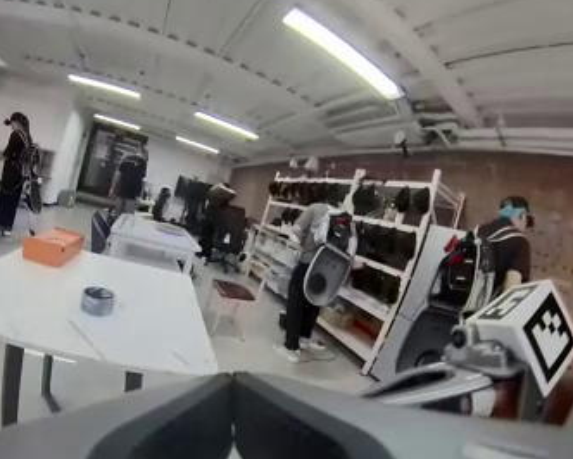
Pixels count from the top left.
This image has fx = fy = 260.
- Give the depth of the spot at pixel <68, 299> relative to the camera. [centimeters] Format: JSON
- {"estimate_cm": 50.9}
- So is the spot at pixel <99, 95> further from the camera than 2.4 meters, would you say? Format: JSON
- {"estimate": true}
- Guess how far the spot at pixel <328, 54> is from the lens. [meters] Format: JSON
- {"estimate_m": 2.445}
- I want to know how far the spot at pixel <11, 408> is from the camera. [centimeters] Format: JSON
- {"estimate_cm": 37.5}
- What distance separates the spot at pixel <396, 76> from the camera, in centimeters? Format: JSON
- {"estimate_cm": 242.6}
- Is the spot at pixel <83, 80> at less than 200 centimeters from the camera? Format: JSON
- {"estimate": false}
